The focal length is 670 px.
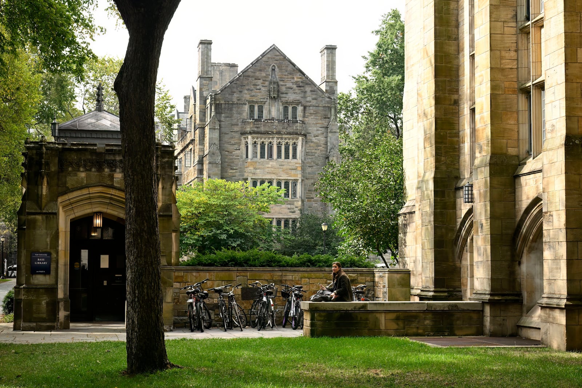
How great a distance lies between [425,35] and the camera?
19297 millimetres

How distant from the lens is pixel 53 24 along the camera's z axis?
53.5 ft

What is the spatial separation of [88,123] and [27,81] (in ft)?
32.3

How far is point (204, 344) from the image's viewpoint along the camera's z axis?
12.4m

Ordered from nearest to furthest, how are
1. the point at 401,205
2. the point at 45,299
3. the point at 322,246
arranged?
1. the point at 45,299
2. the point at 401,205
3. the point at 322,246

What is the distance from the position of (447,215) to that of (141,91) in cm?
1100

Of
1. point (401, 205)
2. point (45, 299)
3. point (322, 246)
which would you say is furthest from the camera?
point (322, 246)

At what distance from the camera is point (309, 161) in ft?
173

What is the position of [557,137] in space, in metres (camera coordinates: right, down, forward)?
(4.97, -1.06, 12.57)

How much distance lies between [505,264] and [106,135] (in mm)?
12747

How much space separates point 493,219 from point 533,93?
9.62 feet

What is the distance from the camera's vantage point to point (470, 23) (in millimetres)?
18031

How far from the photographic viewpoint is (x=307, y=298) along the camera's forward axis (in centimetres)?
1884

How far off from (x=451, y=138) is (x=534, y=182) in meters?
4.60

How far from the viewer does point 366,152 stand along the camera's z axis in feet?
103

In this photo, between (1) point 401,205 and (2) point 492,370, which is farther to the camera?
(1) point 401,205

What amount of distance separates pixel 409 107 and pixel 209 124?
3088 cm

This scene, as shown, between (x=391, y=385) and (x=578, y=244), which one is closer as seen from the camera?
(x=391, y=385)

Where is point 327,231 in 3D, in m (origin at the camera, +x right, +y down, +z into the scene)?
(2.50, 2.58, 46.50)

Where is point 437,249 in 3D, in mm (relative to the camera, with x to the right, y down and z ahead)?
(3906, 1472, 17938)

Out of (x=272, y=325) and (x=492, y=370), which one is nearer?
(x=492, y=370)

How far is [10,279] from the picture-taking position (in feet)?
173

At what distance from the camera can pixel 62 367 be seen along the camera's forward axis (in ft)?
31.1
